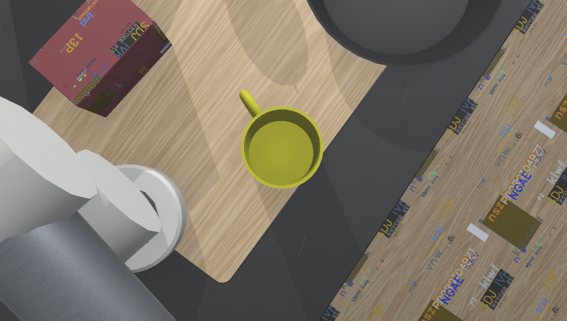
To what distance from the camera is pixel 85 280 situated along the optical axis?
0.951 ft

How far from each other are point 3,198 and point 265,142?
0.311 meters

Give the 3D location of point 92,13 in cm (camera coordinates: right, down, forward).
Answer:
(-19.6, -15.1, 46.0)

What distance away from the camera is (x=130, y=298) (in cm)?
30.8

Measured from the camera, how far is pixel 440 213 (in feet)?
3.776

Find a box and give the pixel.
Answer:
(101, 53)

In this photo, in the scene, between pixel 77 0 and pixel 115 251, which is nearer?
pixel 115 251

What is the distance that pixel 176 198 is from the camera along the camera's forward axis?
499mm

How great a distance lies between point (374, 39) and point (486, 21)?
0.411 feet

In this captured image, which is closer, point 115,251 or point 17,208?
point 17,208

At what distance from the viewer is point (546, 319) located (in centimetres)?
114.3

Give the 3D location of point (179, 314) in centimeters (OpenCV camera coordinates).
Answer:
(-12.2, 18.1, 52.7)

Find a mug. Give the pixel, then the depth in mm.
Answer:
(280, 145), 534 mm

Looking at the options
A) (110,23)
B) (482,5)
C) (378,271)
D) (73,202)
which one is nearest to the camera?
(73,202)

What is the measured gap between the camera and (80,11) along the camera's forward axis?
0.460 m

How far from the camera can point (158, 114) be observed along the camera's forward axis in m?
0.537

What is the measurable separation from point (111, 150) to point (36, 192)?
0.276m

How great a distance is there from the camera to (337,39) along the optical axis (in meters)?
0.500

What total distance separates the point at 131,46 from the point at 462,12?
1.276ft
